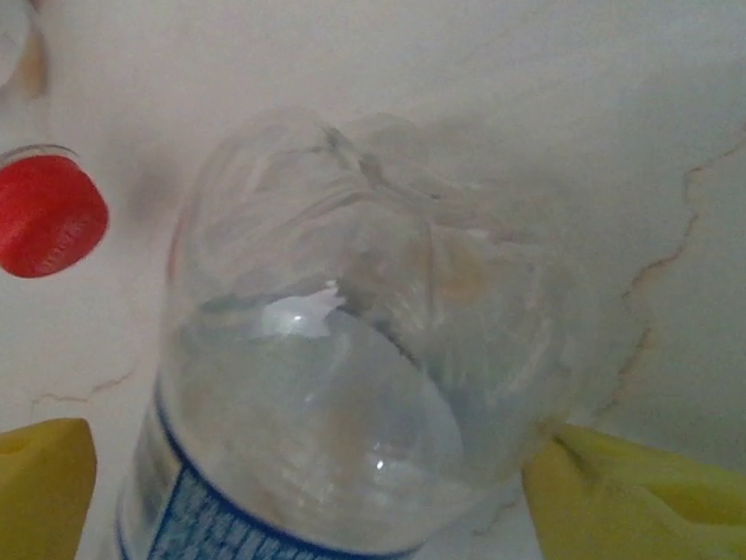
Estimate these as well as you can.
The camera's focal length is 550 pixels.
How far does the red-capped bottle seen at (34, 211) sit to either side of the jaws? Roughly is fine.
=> Left: 6 centimetres.
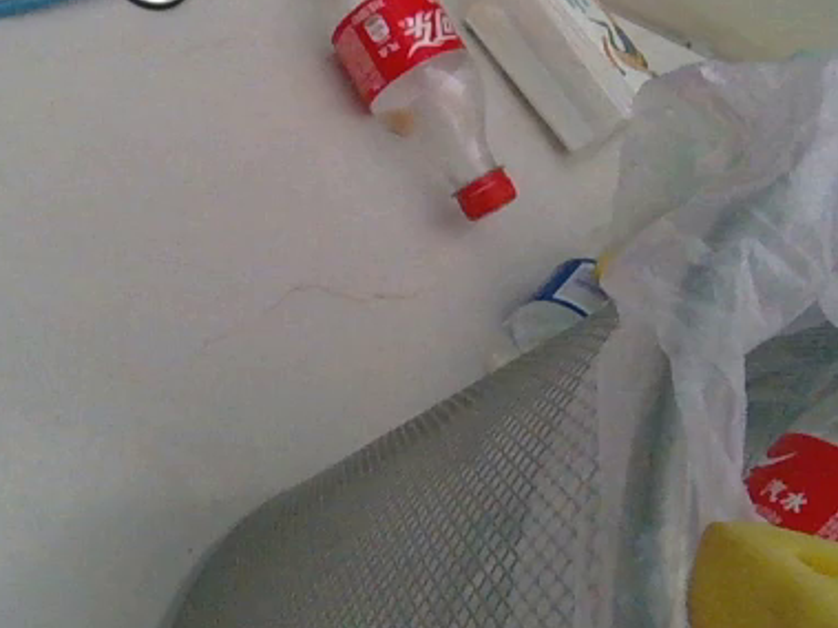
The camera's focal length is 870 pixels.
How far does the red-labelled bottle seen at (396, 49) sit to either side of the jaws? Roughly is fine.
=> Right: 4 centimetres.
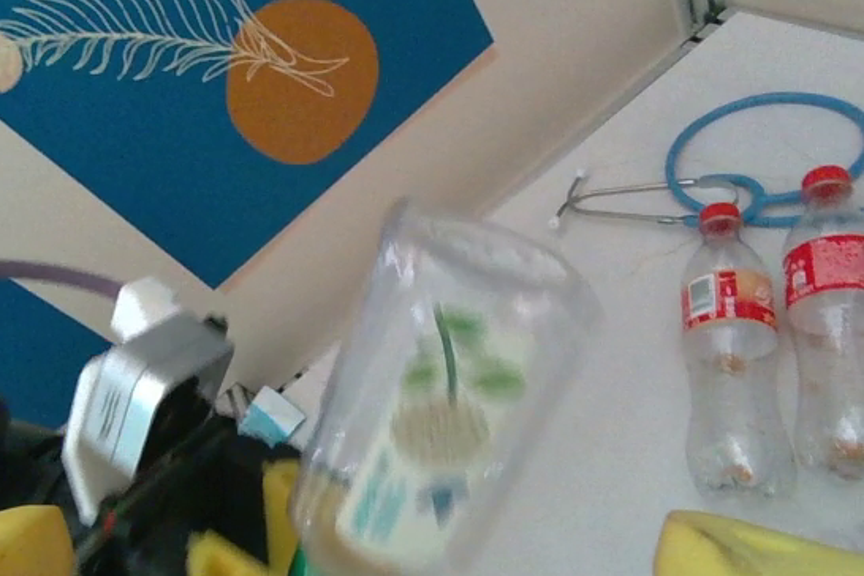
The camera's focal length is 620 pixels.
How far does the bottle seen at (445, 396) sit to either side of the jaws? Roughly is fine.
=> Right: 2 centimetres.
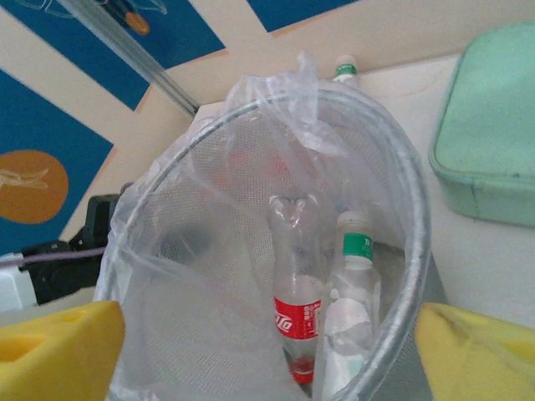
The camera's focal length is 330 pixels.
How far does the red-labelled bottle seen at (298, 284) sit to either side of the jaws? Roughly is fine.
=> Right: 3 centimetres.
